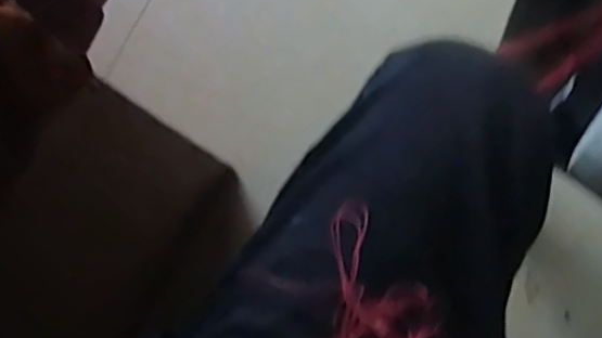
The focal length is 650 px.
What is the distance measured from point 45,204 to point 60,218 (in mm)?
23

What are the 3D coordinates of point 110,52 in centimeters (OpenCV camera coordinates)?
(-21.4, -13.4, 77.6)

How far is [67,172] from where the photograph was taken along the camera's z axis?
0.450 metres

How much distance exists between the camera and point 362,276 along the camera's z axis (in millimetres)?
266

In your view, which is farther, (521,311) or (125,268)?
(521,311)

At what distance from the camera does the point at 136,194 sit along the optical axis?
1.748 ft

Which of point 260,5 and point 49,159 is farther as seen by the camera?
point 260,5

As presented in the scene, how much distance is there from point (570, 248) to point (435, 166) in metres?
0.431

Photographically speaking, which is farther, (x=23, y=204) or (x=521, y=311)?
(x=521, y=311)

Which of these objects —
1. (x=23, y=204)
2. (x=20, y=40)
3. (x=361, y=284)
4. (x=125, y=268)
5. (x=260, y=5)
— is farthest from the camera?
(x=260, y=5)

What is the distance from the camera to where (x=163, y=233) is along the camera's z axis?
582 millimetres

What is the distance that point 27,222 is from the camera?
1.429 ft

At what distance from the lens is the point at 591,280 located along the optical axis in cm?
63.3

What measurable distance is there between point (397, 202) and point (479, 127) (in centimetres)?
5.0

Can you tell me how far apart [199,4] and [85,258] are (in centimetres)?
37.2

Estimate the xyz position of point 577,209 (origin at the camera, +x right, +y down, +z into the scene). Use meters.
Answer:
(0.284, 0.043, 0.639)

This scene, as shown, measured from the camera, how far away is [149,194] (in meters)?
0.550

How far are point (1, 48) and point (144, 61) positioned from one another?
0.473m

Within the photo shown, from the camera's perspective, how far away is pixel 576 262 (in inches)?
25.14

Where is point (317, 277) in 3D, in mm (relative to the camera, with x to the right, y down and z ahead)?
(8, 45, 278)

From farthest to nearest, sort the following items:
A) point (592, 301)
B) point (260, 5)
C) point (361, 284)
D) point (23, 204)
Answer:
point (260, 5) → point (592, 301) → point (23, 204) → point (361, 284)

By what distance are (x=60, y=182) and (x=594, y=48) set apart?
34.2 centimetres

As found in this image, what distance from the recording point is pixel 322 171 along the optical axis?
304 mm
